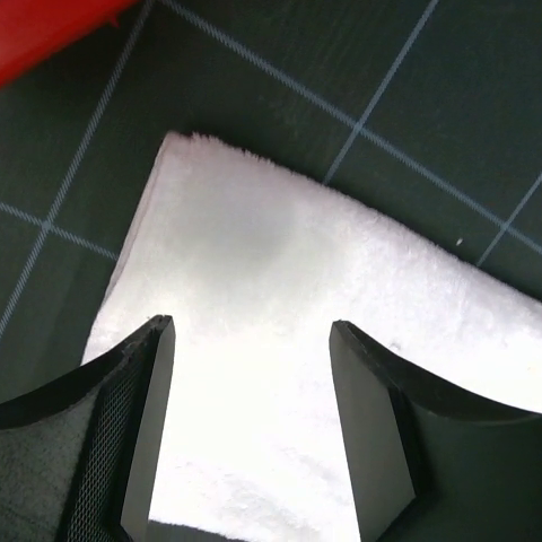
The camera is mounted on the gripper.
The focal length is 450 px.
Question: Camera-to-white towel located at 242,248 range in inches? No need to be exact. Answer in a sentence.
Answer: I'd say 8 in.

Question: Are the gripper and the white towel located at 242,248 aligned to within 2 in?
Answer: yes

